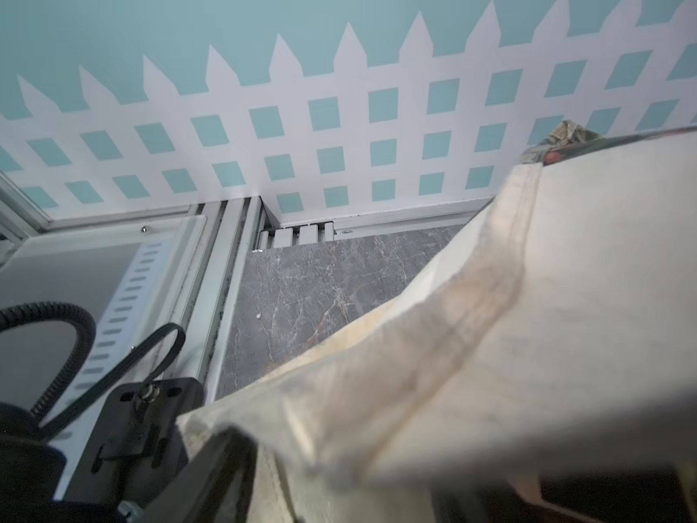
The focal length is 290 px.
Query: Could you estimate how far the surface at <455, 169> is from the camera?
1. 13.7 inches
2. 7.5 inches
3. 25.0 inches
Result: 1
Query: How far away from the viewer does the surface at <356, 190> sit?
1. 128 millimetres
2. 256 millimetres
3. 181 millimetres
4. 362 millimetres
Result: 4
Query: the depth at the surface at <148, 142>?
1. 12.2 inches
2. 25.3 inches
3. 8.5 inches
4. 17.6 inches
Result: 1
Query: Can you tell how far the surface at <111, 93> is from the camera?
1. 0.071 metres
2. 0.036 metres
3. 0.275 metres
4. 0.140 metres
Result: 3
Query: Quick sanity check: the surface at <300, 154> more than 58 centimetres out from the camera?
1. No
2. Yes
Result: 1
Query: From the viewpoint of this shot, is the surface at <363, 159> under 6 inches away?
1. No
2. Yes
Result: 1
